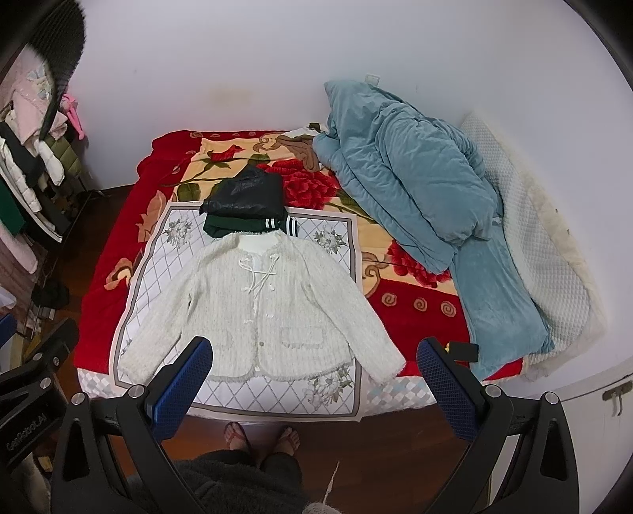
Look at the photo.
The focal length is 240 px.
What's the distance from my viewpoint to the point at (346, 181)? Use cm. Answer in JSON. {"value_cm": 105}
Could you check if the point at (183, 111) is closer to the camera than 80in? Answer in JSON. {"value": true}
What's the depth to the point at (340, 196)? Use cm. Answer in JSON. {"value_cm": 110}
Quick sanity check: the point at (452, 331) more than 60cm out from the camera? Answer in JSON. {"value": true}
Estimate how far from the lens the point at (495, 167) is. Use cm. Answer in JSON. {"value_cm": 102}
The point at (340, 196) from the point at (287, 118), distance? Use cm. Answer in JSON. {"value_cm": 66}
